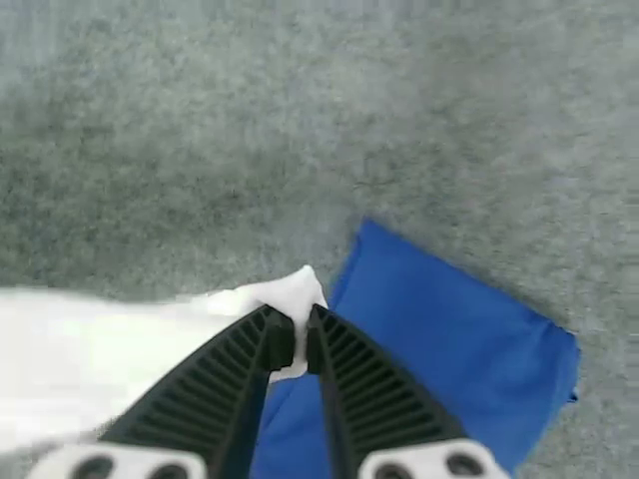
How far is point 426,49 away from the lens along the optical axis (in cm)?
28.7

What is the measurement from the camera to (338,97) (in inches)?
10.96

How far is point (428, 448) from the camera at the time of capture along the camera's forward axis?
0.250 feet

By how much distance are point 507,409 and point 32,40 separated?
1.108 feet

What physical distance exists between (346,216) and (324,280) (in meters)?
0.041

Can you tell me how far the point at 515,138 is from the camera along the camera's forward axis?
290mm

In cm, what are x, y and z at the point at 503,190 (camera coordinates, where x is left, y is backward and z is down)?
(-11.9, -28.7, -2.9)

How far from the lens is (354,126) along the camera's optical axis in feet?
0.914

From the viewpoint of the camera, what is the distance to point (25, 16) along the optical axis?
10.21 inches

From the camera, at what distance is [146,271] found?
26.0cm

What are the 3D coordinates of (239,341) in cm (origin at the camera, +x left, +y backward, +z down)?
(1.9, -11.2, 2.6)

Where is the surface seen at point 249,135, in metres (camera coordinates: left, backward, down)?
(0.039, -0.271, -0.060)

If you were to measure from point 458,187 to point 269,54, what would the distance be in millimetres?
142

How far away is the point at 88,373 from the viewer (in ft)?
0.789

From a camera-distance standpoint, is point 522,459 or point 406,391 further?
point 522,459

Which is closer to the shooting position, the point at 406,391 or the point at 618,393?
the point at 406,391

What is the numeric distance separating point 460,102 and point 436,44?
4.0cm

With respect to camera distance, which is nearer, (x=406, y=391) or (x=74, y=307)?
(x=406, y=391)

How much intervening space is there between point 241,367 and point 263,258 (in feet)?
0.551

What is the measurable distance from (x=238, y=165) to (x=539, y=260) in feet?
0.645

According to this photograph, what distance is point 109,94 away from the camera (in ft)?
0.862
